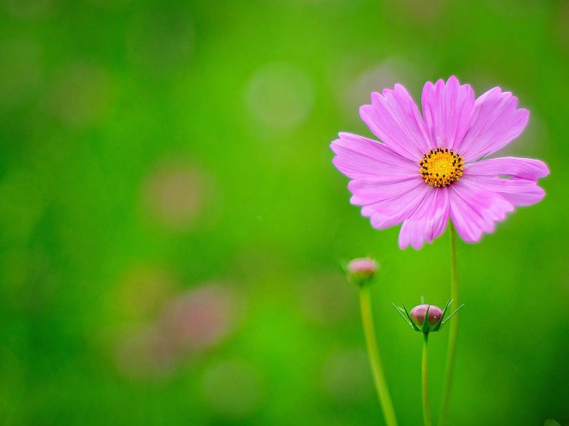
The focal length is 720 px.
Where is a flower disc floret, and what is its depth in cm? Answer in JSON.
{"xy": [441, 167], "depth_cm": 23.8}
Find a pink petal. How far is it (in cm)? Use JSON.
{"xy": [370, 159], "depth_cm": 23.6}
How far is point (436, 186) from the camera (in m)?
0.239
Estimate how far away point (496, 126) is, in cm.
22.9
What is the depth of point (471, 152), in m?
0.239
